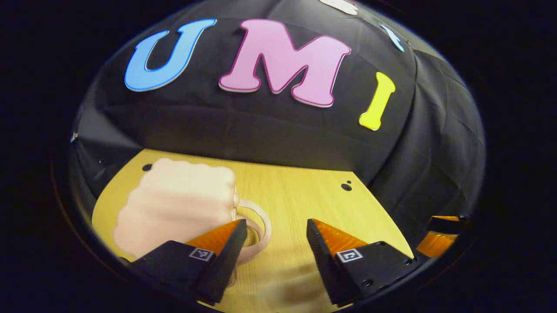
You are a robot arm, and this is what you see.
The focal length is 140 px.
Of the spot at pixel [285, 63] and the spot at pixel [235, 96], the one sitting further away is the spot at pixel [235, 96].
Measured from the camera, the spot at pixel [378, 104] is 45 cm away.
The spot at pixel [222, 115] sits 39 cm from the camera.
